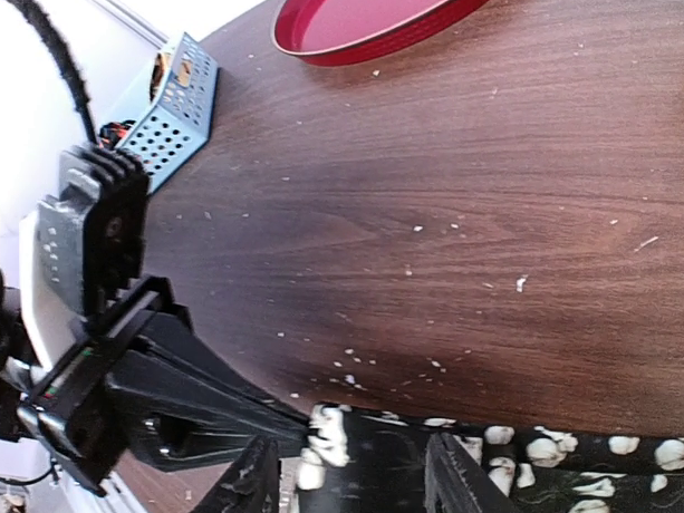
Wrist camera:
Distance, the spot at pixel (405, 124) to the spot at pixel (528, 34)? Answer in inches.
It comes to 4.4 in.

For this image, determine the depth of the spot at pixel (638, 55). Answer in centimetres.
Somewhere near 15.5 cm.

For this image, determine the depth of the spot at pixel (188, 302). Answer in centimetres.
The spot at pixel (188, 302) sits about 31.7 cm away.

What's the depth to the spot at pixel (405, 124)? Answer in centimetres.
The spot at pixel (405, 124) sits about 24.2 cm away.

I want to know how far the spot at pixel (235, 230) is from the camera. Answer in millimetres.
It's 310 mm away.

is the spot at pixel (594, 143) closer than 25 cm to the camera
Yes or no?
yes

